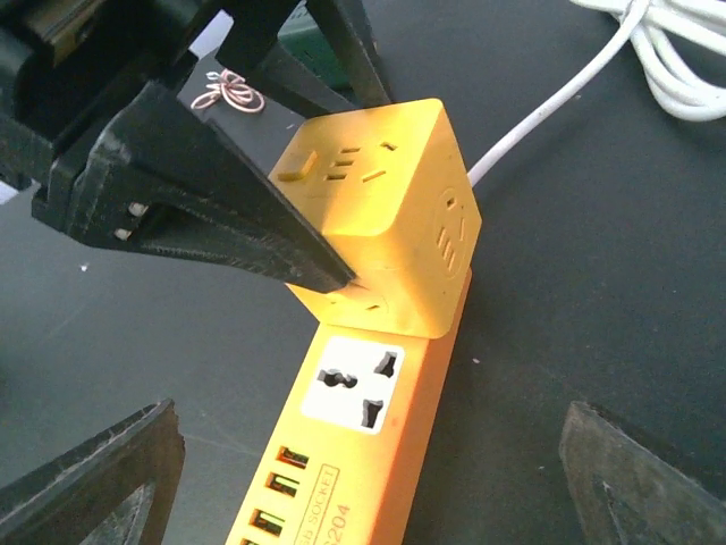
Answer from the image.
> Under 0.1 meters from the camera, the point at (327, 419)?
No
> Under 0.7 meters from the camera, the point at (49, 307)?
Yes
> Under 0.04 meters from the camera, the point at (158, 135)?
No
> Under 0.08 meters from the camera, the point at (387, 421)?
No
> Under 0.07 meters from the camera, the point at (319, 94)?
No
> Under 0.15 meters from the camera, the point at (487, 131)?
No
